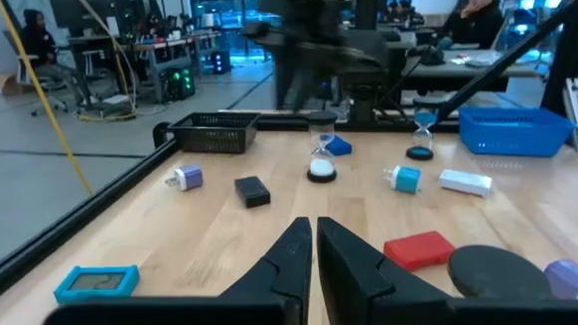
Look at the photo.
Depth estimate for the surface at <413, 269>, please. 30.6 centimetres
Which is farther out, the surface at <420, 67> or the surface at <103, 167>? the surface at <103, 167>
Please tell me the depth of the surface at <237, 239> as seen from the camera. 36.4 centimetres
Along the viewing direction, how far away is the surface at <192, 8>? 431.3 centimetres
